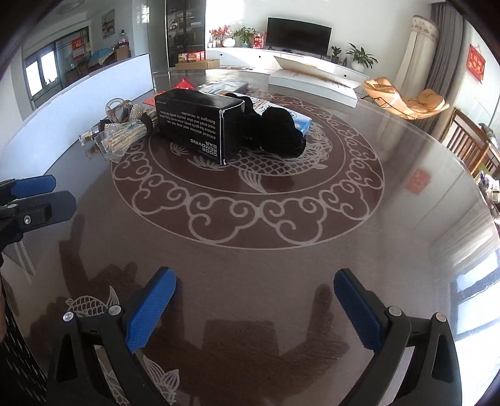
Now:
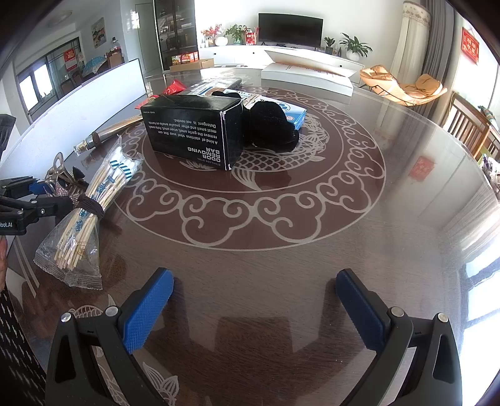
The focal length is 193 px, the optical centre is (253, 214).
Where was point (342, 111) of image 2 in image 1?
[345, 121]
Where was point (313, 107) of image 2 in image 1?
[318, 116]
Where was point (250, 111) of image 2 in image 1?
[262, 116]
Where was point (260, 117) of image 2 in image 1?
[271, 122]
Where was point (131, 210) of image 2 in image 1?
[137, 203]
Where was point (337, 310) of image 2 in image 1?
[334, 310]
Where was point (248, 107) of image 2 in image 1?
[258, 112]
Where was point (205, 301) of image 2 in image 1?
[210, 296]
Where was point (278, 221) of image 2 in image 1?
[282, 223]
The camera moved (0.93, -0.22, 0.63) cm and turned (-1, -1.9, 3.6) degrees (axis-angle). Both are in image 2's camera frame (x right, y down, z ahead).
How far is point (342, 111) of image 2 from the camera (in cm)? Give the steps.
Same point in image 1: (345, 121)
Lens distortion: too large to triangulate
Estimated depth ~ 26.4 cm
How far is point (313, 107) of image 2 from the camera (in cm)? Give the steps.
Same point in image 1: (318, 116)
Lens distortion: too large to triangulate
Estimated depth ~ 26.4 cm
